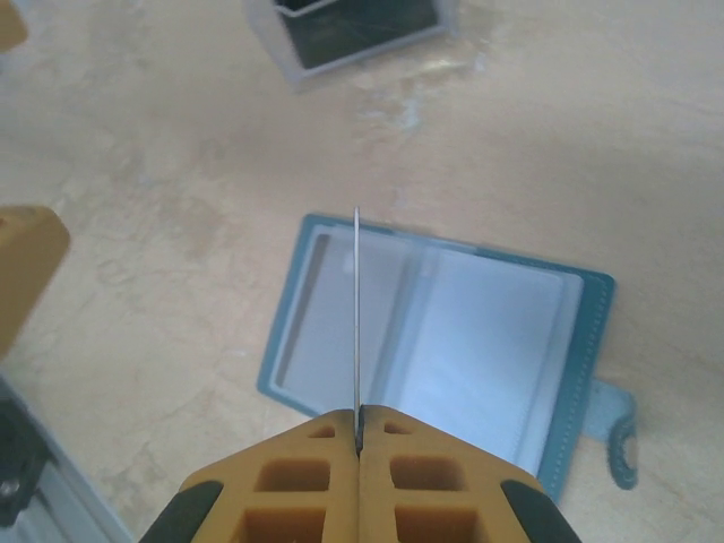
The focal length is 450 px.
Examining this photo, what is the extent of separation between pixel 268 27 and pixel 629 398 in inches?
9.97

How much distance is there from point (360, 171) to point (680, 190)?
0.483 ft

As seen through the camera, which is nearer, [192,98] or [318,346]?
[318,346]

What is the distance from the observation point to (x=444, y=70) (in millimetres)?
232

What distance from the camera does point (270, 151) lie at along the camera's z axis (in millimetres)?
282

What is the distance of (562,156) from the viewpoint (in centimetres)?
19.6

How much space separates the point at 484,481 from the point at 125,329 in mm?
323

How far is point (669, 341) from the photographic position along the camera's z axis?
0.166 metres

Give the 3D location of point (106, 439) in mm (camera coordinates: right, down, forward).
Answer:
(-180, 122, 315)

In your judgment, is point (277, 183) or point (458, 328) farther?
point (277, 183)

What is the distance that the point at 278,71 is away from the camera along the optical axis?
0.953 ft

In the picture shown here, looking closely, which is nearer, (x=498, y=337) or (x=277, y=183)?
(x=498, y=337)

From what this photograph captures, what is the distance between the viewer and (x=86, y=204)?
0.378 metres

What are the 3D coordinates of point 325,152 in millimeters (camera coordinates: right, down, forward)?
(-20, -68, 261)

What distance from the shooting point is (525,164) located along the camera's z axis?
203 millimetres

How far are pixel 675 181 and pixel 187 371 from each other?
28.0cm

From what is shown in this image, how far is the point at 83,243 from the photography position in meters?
0.371
